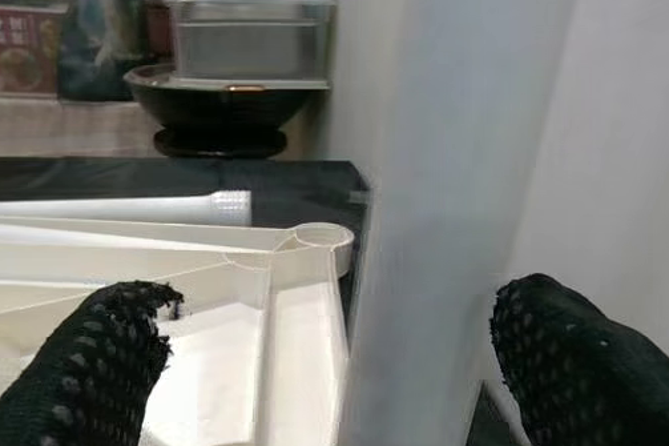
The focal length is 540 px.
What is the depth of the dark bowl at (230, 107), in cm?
96.5
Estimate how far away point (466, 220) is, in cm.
8.9
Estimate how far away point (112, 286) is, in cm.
9.4
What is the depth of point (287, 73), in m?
0.921
